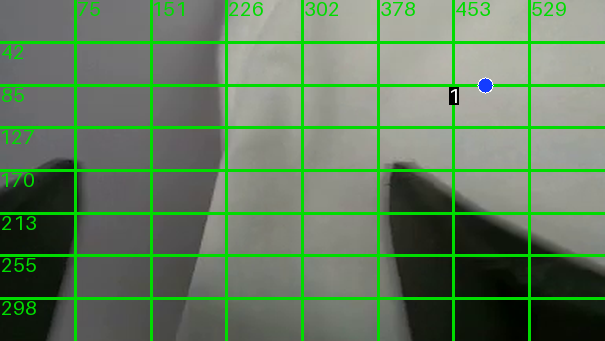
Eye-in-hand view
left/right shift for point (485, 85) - Right: 0.083 m
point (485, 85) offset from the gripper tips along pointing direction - 0.056 m
